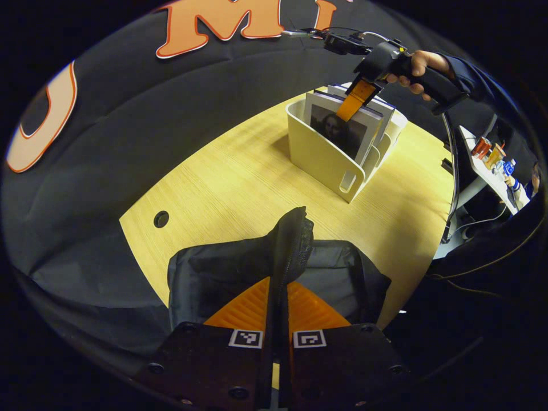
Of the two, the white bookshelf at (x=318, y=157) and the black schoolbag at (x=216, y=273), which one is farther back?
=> the white bookshelf
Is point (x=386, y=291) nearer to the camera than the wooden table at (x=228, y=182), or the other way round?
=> point (x=386, y=291)
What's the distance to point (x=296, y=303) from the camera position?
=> approx. 10.7 cm
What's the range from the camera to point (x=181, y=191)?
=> approx. 47.0 cm
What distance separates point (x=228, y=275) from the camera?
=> approx. 31.5 cm
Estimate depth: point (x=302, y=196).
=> approx. 44.9 cm
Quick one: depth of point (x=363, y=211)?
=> approx. 42.3 cm
